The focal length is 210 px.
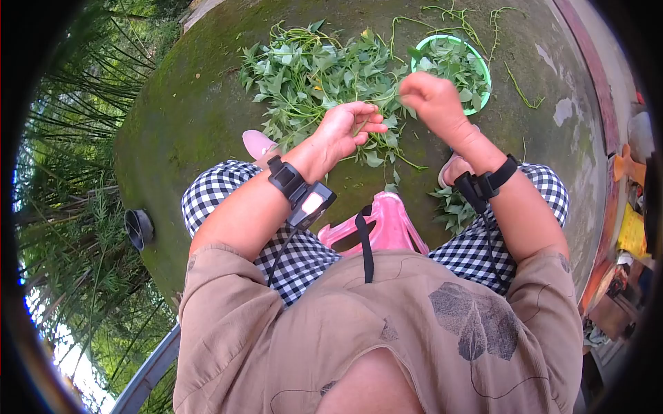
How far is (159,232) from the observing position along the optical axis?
1063 mm

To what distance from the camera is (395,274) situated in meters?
0.29

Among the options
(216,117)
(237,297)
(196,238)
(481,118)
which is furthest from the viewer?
(216,117)

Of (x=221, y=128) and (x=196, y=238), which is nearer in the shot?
(x=196, y=238)

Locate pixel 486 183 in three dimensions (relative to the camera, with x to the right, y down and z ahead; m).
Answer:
(0.205, -0.036, 0.244)

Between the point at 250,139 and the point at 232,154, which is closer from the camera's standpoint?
the point at 250,139

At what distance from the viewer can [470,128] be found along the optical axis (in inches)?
9.60

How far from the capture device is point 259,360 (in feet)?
0.47

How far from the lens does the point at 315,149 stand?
290 mm

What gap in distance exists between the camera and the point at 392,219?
587 millimetres

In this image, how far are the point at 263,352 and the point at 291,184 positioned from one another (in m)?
0.20

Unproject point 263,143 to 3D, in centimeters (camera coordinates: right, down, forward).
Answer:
(-26.5, -22.8, 68.8)

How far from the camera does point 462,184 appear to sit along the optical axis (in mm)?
297

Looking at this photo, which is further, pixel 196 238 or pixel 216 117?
pixel 216 117

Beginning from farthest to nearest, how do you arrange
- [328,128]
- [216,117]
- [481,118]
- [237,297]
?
[216,117] → [481,118] → [328,128] → [237,297]

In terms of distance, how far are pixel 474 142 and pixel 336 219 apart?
0.60 m

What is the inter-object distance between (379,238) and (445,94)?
38.6cm

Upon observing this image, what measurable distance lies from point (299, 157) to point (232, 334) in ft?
0.76

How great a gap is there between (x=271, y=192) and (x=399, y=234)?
0.37 meters

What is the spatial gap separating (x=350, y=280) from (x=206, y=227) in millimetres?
214

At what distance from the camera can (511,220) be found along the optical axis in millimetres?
226

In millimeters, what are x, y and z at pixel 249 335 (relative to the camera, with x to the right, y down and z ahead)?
(-83, 119, 160)

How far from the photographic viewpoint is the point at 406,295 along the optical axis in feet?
0.71
